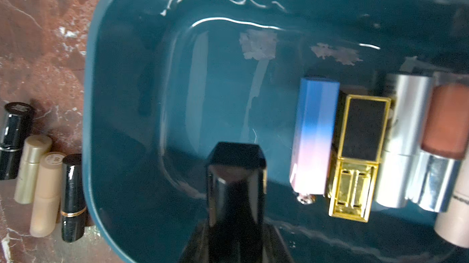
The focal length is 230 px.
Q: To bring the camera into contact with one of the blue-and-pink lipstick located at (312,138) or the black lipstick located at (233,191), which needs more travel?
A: The blue-and-pink lipstick
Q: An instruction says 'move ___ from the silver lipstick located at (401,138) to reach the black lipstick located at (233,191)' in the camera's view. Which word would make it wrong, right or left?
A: Right
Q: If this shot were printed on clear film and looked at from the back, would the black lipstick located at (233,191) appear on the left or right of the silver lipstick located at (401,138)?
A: Right
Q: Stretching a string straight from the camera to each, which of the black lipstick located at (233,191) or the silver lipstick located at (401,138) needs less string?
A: The black lipstick
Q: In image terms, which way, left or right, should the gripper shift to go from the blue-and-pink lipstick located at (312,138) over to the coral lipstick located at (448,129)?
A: Right
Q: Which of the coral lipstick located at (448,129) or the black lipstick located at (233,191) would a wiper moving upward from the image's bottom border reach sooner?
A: The black lipstick
